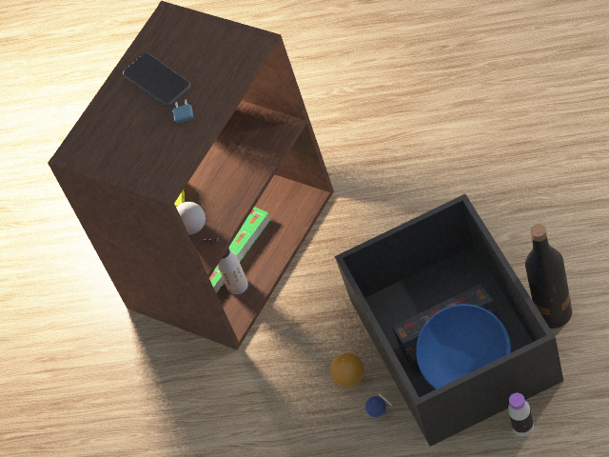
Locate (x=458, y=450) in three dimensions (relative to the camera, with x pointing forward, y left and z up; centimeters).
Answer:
(359.1, -30.5, -44.1)

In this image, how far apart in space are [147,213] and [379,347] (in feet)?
1.85

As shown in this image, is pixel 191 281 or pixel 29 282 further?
pixel 29 282

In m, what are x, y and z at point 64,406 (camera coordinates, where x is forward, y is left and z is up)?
(3.850, 0.511, -0.378)

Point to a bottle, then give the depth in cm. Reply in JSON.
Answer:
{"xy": [548, 280], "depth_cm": 356.0}

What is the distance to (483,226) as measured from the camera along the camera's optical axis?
367.7 cm

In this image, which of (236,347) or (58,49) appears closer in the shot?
(236,347)

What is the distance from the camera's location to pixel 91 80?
4.37 m

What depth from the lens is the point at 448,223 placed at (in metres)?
3.76

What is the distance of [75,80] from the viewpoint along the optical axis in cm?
438.1

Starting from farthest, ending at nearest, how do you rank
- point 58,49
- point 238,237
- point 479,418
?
point 58,49
point 238,237
point 479,418

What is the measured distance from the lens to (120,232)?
11.927 ft

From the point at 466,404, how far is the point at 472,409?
0.103 ft

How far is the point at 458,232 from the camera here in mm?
3802

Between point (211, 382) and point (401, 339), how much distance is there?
0.43 m

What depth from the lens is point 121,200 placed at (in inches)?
137.92

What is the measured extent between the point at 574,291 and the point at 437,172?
1.455ft

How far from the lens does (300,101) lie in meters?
3.75
